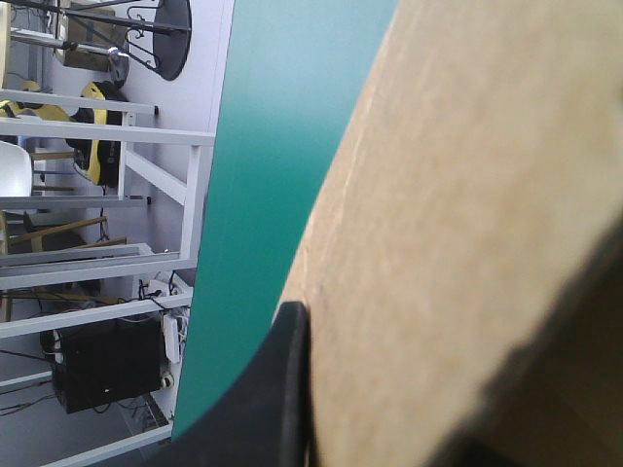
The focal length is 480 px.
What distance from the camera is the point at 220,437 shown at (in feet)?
0.213

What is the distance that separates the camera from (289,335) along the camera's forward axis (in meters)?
0.096

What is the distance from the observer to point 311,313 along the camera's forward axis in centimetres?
10.5

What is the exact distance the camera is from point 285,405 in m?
0.073

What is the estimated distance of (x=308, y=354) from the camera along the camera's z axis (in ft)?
0.320
